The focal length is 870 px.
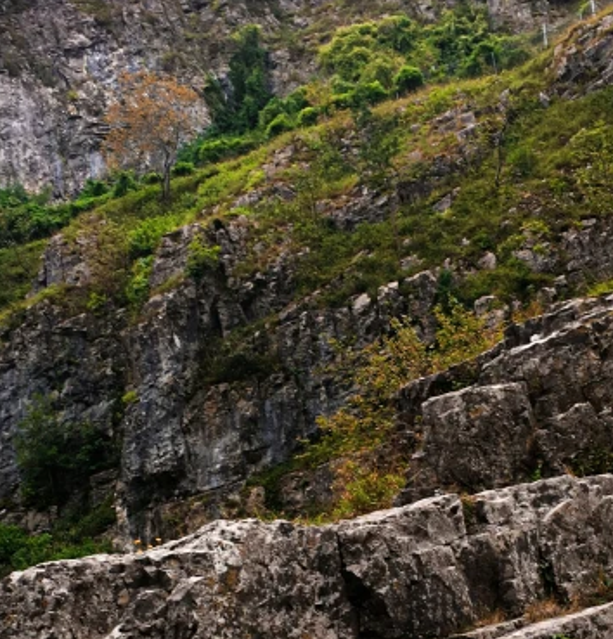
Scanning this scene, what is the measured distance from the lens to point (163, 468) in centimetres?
3174

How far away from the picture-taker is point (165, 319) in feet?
115

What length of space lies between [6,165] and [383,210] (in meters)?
35.9

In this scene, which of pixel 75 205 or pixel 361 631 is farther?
pixel 75 205

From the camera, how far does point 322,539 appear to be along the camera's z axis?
714cm

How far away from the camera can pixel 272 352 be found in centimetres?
3291

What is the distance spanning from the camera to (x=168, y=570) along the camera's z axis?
6836mm

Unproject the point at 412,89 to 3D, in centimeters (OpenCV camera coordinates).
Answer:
(619, -1320, 5060)

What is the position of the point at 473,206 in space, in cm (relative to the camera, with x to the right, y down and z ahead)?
(677, -453, 3497)

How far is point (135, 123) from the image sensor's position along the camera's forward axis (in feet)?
174

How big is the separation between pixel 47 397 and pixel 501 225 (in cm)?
2078

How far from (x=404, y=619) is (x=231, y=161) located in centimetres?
4622

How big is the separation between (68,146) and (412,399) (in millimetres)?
56514

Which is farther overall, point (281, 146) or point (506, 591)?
point (281, 146)

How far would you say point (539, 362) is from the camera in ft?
36.7

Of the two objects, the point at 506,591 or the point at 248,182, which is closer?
the point at 506,591

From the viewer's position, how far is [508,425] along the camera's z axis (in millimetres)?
10513

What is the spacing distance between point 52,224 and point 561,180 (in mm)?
32910

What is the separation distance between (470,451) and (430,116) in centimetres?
3631

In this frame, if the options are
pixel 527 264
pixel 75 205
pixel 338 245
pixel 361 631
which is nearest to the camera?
pixel 361 631

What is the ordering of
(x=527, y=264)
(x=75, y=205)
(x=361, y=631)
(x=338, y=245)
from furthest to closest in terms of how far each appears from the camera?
1. (x=75, y=205)
2. (x=338, y=245)
3. (x=527, y=264)
4. (x=361, y=631)

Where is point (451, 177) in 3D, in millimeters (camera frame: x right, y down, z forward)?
(6372, -6205, 38153)

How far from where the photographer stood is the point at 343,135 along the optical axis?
149 feet
